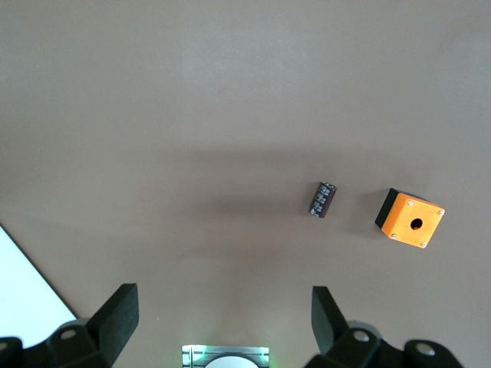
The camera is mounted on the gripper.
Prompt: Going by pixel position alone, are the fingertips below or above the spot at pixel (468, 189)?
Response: Below

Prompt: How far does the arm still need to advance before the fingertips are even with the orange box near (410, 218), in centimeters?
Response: About 33.6 cm

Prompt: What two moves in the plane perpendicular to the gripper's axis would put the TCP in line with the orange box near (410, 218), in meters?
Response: 0.294 m right, 0.037 m down

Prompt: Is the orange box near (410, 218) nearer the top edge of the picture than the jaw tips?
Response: Yes

